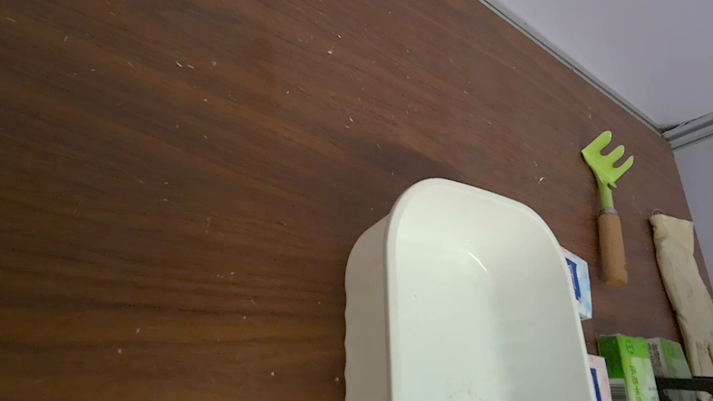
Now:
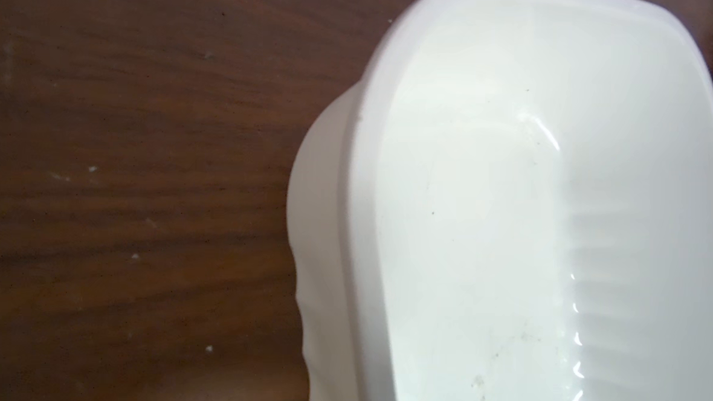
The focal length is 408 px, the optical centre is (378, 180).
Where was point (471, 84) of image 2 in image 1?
[415, 243]
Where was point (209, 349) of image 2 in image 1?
[272, 374]
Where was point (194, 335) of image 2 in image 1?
[266, 365]
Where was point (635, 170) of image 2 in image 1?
[517, 296]
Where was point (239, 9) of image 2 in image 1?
[299, 203]
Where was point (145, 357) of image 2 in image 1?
[244, 372]
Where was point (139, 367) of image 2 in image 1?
[240, 376]
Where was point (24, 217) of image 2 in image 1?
[205, 292]
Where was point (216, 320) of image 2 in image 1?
[277, 358]
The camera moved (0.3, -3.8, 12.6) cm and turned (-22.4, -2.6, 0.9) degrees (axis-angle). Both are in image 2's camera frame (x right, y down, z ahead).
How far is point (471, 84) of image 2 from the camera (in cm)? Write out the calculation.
Match in image 1: (415, 243)
Lens distortion: small
Without the rotation = (415, 243) rotated by (22.4, 2.6, -0.9) degrees = (435, 80)
Parallax in x = 435 - 471 = -36 px
Pixels from centre = 435 - 378 = 57 px
Depth = (focal length · move right - pixels from centre · move ahead) / parallax = (408 · 0.3 - 57 · 12.6) / (-36) = (122.4 - 718.2) / (-36) = -595.8 / (-36) = 16.5 cm
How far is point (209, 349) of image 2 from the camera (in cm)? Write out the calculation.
Match in image 1: (272, 374)
Lens distortion: small, but non-square pixels can throw off triangulation
Depth by eye ≈ 11.6 cm
